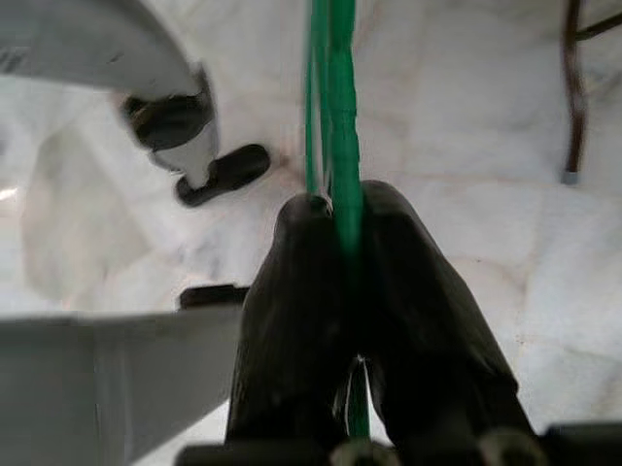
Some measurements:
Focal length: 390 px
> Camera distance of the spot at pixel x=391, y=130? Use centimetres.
It's 73.0 centimetres away.
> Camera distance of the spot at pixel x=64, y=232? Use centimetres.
It's 78.7 centimetres away.
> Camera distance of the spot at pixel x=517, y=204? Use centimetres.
It's 67.6 centimetres away.
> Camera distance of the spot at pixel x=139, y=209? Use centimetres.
It's 76.6 centimetres away.
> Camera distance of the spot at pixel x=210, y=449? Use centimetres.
It's 6.4 centimetres away.
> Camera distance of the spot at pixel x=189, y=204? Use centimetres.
It's 73.4 centimetres away.
